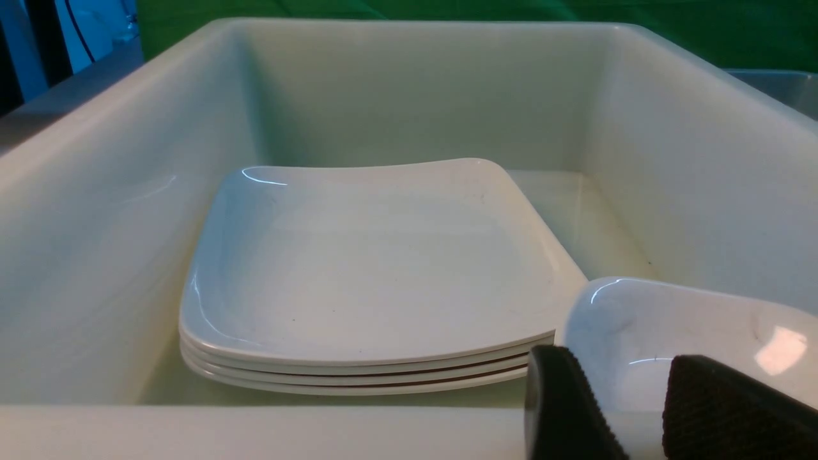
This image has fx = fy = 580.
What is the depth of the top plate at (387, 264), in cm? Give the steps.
Actual size ~ 23.3 cm
Opposite edges: (190, 270), (568, 256)
Apparent size = sqrt((568 - 190)**2 + (270 - 256)**2) = 378 px
Distance from the camera = focal length * actual size / apparent size = 580 * 23.3 / 378 = 35.8 cm
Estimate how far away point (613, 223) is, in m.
0.503
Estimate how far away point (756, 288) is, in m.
0.324
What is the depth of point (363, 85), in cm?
54.0
